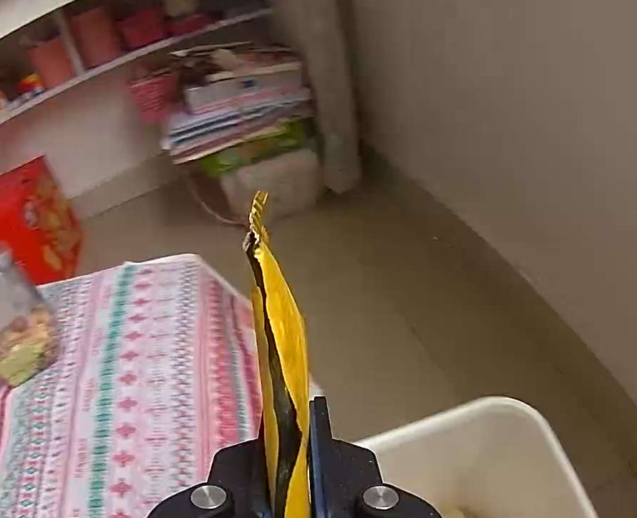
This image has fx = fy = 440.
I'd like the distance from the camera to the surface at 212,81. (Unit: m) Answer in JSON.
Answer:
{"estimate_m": 0.828}
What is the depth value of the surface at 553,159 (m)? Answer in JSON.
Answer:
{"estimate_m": 0.500}
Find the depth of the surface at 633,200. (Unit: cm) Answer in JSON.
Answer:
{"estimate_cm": 38.9}
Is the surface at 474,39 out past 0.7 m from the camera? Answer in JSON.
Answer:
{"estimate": false}
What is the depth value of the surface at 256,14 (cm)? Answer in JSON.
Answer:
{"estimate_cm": 94.8}
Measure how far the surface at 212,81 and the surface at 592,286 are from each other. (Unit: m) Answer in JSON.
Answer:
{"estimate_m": 0.766}
